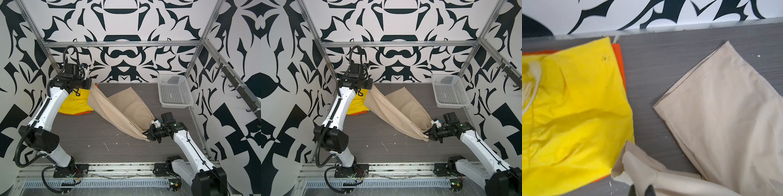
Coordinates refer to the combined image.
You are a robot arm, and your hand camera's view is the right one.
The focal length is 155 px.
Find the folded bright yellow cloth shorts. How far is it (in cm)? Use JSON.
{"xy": [561, 117], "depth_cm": 34.5}
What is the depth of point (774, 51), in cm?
47.0
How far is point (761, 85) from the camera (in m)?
0.434
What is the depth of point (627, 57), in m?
0.437
